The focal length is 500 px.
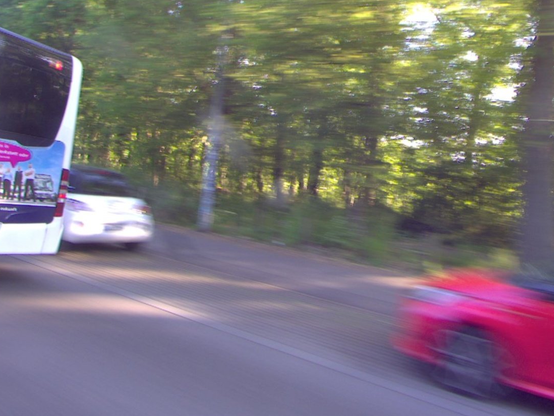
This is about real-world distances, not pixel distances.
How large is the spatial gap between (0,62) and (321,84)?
6550 millimetres

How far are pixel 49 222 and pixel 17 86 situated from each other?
4.66 feet

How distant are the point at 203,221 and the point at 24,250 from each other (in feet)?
24.3

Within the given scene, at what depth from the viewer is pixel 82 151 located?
20.2ft

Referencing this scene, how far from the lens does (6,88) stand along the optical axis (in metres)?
5.43

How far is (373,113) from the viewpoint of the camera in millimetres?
11297

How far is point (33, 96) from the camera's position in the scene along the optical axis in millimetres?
5609

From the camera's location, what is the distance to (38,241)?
5850mm

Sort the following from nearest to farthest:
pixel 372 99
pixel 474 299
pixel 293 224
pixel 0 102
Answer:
pixel 474 299 < pixel 0 102 < pixel 372 99 < pixel 293 224

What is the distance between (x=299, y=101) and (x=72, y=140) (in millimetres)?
7225

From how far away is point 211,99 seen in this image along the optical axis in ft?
52.2

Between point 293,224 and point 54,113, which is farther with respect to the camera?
point 293,224

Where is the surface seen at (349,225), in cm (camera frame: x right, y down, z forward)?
(172, 40, 1157)

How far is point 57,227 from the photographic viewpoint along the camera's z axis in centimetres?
601

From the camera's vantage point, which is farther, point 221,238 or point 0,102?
point 221,238

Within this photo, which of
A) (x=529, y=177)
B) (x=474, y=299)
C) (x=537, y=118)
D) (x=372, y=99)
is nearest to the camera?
(x=474, y=299)

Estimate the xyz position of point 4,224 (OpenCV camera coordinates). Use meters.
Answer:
(-2.76, 0.16, 5.55)

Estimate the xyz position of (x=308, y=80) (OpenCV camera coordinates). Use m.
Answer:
(0.79, -2.97, 12.15)

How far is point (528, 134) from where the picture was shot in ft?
28.1

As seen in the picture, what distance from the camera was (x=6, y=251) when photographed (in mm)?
5580

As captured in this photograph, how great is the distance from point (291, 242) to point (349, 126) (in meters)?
3.01

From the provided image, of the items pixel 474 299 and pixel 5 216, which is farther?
pixel 5 216

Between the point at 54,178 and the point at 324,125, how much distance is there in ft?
27.9
